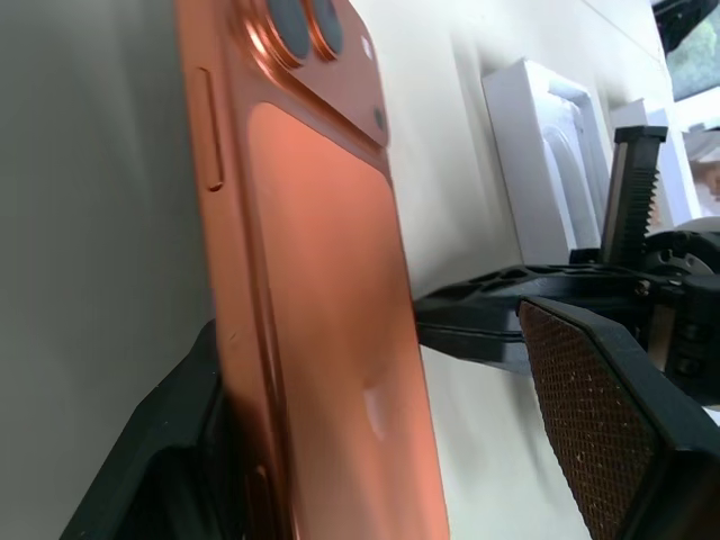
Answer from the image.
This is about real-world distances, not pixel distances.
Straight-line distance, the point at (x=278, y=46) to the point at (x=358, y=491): 8.6 centimeters.
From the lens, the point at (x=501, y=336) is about 12.5 centimeters away.
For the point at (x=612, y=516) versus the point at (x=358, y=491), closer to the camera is the point at (x=612, y=516).
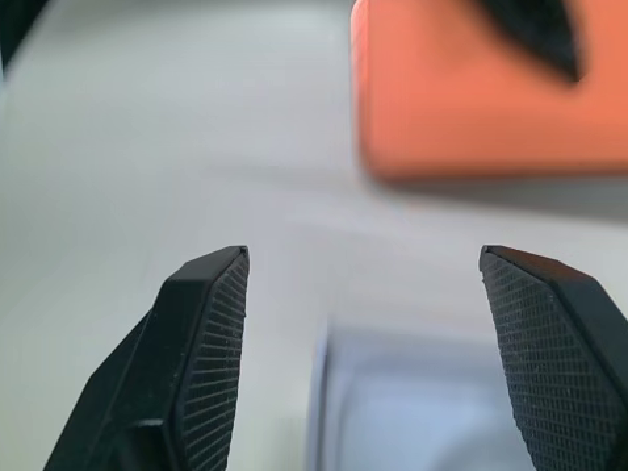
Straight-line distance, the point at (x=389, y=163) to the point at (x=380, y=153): 0.5 centimeters.
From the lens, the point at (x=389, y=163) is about 17.9 centimeters away.
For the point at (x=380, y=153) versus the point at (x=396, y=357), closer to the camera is the point at (x=396, y=357).
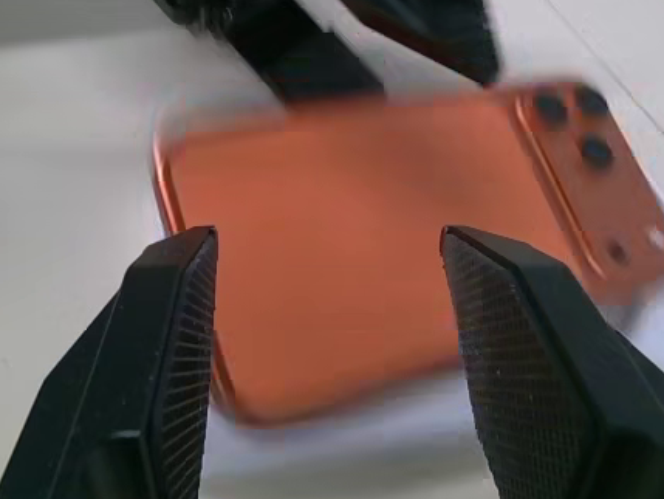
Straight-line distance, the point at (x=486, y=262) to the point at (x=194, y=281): 3.9 centimeters.
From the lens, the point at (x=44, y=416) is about 6.1 centimeters away.
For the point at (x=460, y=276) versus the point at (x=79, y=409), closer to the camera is the point at (x=79, y=409).
